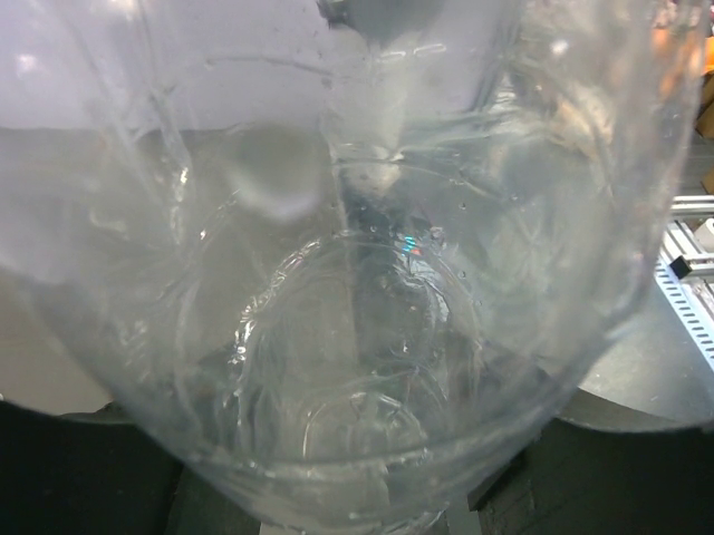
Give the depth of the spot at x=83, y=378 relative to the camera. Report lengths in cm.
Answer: 47.5
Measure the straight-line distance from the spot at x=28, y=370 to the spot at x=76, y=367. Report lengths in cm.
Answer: 4.8
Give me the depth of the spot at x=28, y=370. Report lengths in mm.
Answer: 472
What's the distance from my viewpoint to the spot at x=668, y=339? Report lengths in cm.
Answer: 58.3
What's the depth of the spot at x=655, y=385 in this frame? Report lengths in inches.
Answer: 21.2
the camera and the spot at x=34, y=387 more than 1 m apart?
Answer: No
